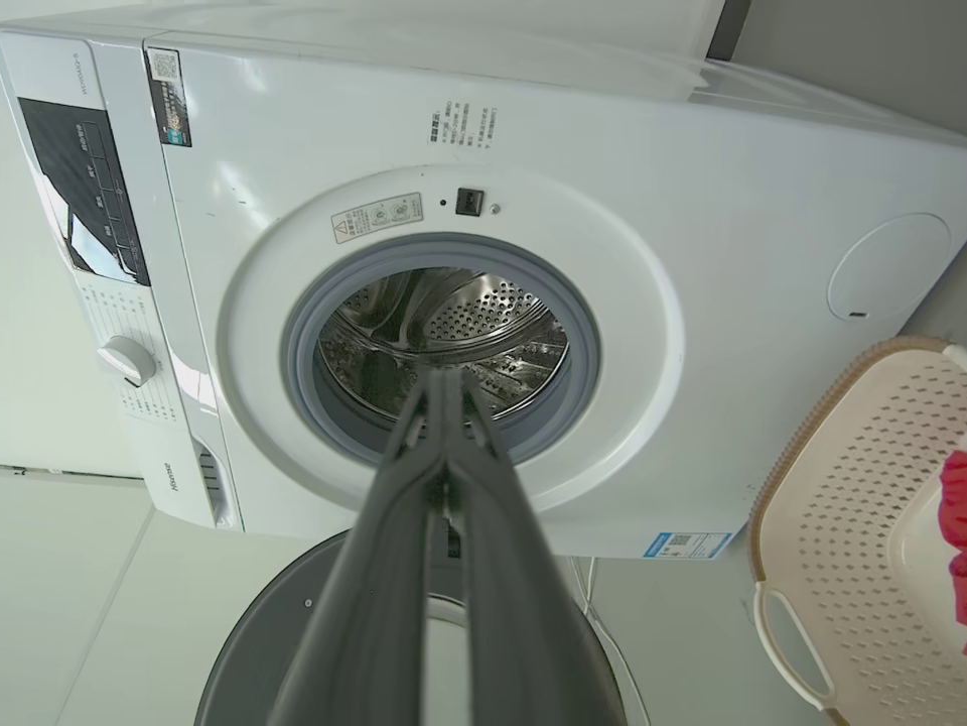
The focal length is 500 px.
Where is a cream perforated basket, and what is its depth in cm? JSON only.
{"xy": [851, 553], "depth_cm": 50.0}
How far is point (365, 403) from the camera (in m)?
0.670
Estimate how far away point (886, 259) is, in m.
0.437
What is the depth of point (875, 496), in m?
0.484
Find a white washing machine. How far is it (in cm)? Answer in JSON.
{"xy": [373, 195], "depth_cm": 41.7}
